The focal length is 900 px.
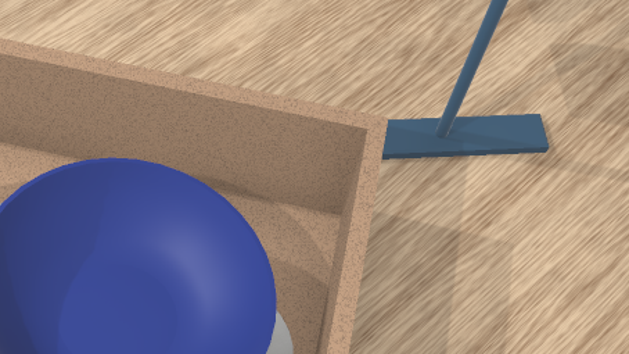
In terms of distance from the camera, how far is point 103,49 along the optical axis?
0.705 metres

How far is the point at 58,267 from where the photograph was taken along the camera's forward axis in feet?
1.756

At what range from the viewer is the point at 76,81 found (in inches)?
22.12

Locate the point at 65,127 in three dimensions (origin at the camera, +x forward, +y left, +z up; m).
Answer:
(0.614, 0.174, 0.035)

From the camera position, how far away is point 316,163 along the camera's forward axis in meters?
0.596

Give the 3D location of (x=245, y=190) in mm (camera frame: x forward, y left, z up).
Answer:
(646, 50, -10)

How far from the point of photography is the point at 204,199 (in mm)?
555

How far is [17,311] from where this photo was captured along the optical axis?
502 mm

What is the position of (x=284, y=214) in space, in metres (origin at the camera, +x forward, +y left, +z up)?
(0.648, 0.022, -0.027)

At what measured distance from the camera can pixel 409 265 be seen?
642 millimetres

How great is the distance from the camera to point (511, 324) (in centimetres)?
63.0

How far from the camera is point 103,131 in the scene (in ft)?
2.001
